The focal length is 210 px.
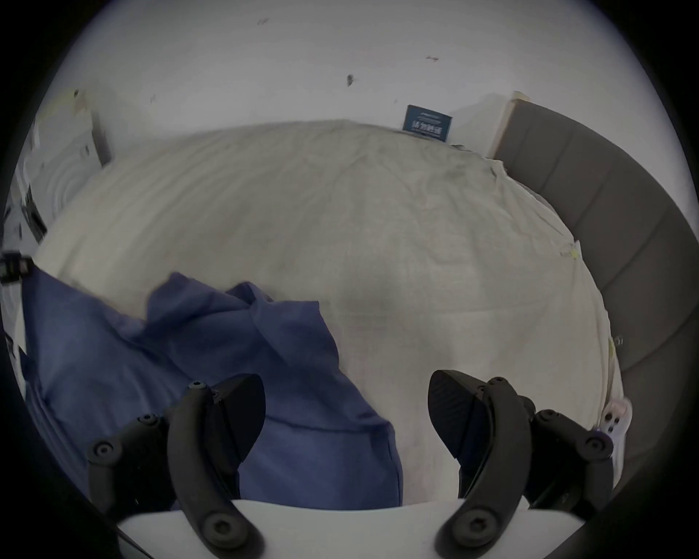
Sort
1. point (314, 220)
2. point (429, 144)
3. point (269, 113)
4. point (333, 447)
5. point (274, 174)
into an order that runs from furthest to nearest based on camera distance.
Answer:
point (269, 113) > point (429, 144) > point (274, 174) > point (314, 220) > point (333, 447)

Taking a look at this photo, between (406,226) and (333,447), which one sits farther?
(406,226)

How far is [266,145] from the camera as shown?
396mm

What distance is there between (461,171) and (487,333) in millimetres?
393

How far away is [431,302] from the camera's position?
0.180 m

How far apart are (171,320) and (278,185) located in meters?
0.232

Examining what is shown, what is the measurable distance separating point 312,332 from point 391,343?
0.062m

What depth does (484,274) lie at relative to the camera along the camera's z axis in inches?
8.10

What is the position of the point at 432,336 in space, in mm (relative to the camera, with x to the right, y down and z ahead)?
(69, 48, 162)

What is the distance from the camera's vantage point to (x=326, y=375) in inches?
5.34

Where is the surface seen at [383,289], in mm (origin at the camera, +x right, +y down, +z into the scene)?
(30, 9, 185)

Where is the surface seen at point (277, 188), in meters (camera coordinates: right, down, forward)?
(-0.105, -0.133, 0.270)

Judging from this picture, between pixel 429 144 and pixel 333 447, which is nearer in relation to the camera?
pixel 333 447

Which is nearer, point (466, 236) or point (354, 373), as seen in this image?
point (354, 373)

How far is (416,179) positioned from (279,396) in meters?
0.364

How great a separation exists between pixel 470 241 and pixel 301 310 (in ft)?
0.740

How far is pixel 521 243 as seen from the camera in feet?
0.823

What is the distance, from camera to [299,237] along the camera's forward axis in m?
0.214

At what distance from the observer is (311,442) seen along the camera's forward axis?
11.2cm

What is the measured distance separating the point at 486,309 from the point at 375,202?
0.625 ft

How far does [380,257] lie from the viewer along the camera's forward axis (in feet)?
0.679

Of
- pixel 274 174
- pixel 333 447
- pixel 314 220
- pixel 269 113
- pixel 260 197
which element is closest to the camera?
pixel 333 447

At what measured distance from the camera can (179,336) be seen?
0.136 meters
